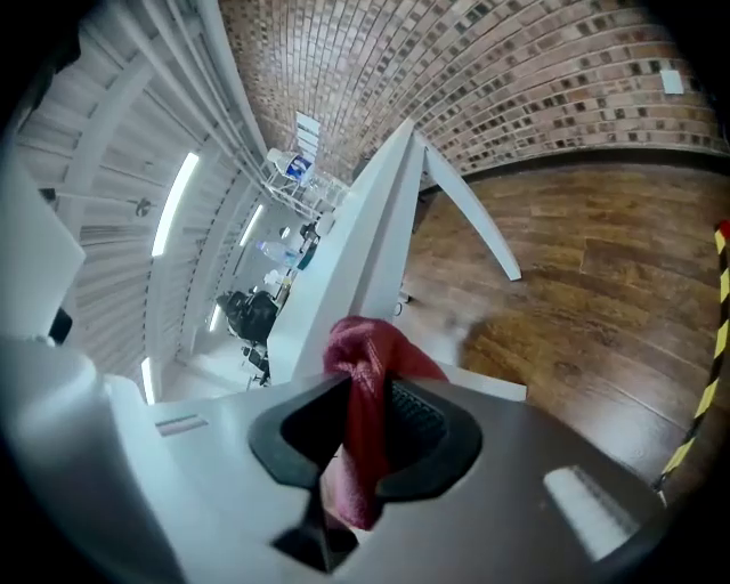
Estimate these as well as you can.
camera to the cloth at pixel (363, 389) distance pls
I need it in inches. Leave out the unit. 3.7
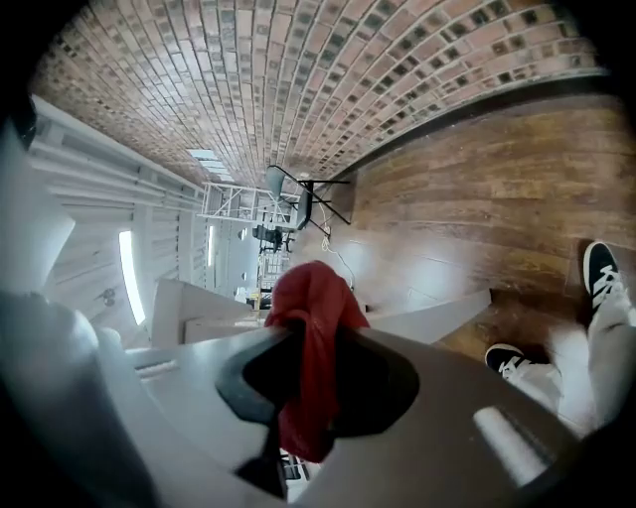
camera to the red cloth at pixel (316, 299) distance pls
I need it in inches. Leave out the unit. 4.0
